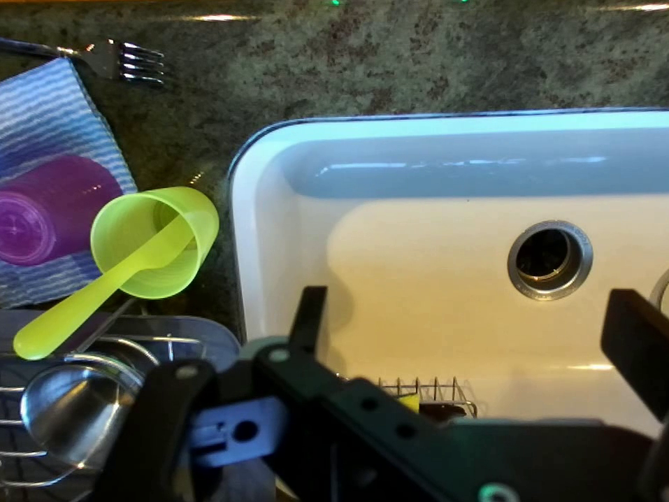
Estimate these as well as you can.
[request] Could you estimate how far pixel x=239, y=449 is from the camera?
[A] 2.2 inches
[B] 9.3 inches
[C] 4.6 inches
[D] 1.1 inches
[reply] [C] 4.6 inches
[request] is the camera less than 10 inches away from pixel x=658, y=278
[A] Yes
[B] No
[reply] [B] No
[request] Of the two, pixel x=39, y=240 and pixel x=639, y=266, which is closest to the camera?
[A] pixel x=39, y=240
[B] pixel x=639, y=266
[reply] [A] pixel x=39, y=240
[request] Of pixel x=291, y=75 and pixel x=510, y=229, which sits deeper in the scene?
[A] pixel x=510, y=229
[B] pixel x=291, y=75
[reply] [A] pixel x=510, y=229
